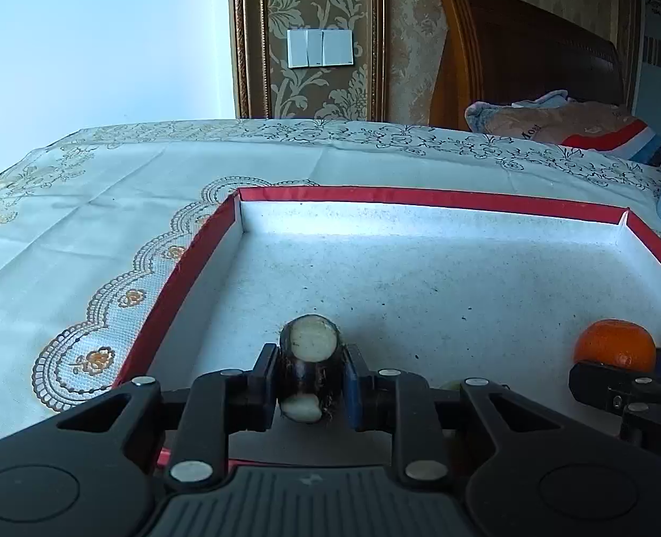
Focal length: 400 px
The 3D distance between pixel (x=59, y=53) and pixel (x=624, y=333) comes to 92.1 cm.
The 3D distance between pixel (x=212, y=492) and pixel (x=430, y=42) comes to 127.3 cm.
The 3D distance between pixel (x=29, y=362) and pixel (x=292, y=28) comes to 83.7 cm.
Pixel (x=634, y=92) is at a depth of 229.1 cm.
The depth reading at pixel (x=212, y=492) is 5.4 cm.
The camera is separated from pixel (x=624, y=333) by 14.7 cm.
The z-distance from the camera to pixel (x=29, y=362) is 17.2 cm.
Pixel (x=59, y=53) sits 57.7 cm from the camera.
